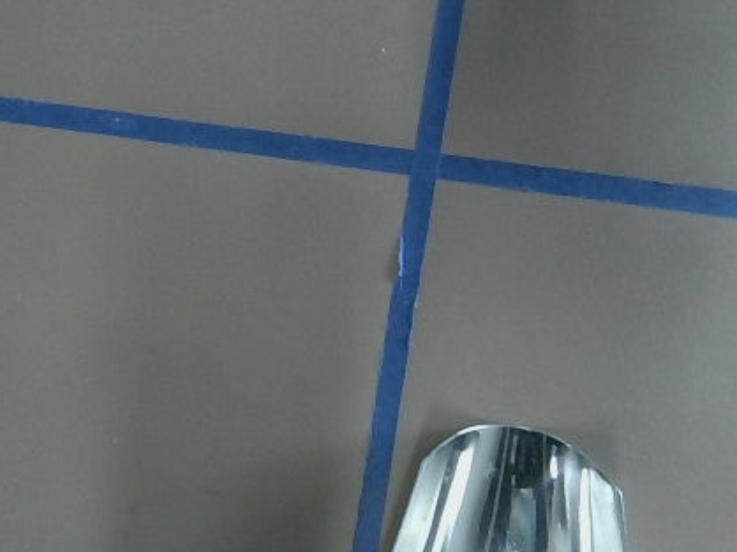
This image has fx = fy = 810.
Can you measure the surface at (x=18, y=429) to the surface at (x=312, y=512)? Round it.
It's about 0.12 m.

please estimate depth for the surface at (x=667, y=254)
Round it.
0.31 m, roughly.

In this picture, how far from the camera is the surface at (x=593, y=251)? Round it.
The camera is 0.31 m from the surface at (x=593, y=251).

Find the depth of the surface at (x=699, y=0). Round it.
It's 0.31 m away.

